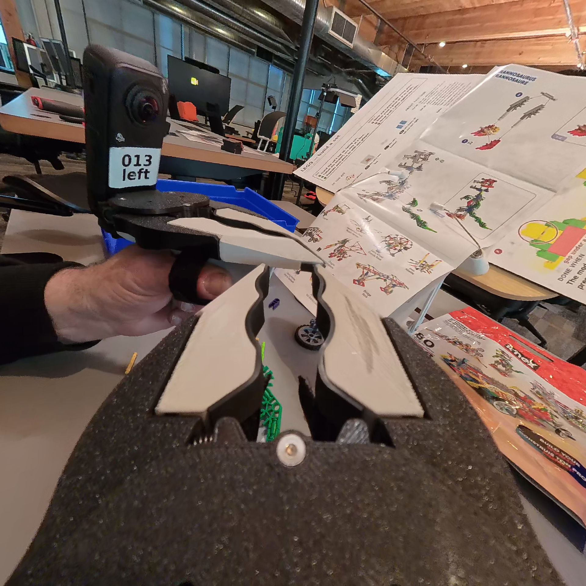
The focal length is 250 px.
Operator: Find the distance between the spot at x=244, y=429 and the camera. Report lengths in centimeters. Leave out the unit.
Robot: 22.5
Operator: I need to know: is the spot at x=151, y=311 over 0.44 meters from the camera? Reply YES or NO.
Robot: NO
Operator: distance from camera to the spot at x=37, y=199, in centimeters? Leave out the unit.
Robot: 38.4
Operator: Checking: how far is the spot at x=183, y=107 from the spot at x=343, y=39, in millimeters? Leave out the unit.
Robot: 3301
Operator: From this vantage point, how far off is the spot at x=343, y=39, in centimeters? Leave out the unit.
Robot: 465.8
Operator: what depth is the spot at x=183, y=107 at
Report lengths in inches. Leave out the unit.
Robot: 165.1
